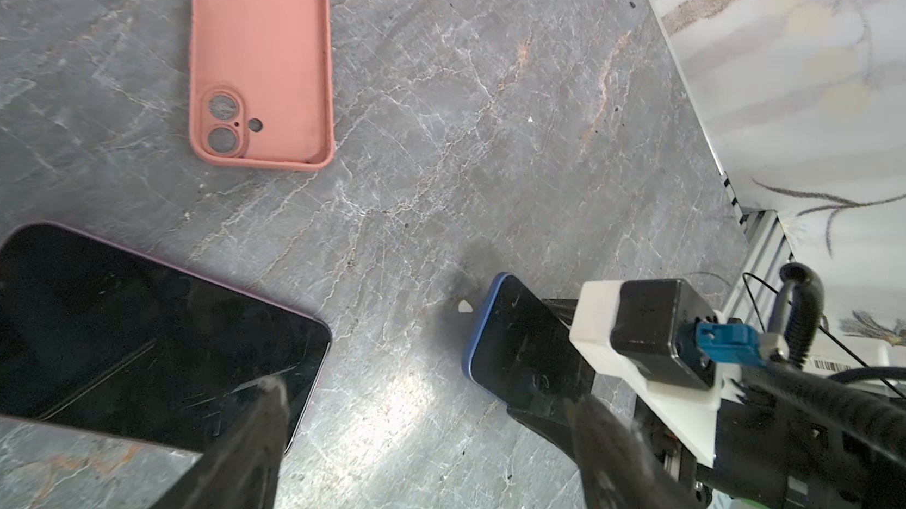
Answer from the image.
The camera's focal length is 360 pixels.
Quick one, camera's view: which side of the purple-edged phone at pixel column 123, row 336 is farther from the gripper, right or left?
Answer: Left
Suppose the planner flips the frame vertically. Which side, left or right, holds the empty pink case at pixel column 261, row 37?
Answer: Left
